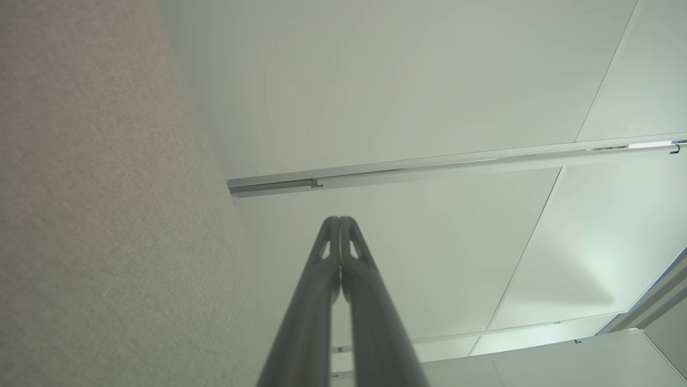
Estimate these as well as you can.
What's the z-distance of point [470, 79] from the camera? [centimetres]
60.7
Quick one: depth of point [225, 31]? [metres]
0.509
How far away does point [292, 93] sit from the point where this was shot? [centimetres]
59.6
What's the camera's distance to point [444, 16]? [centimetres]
52.7
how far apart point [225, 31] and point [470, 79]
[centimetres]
53.8
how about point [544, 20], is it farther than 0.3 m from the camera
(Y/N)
Y
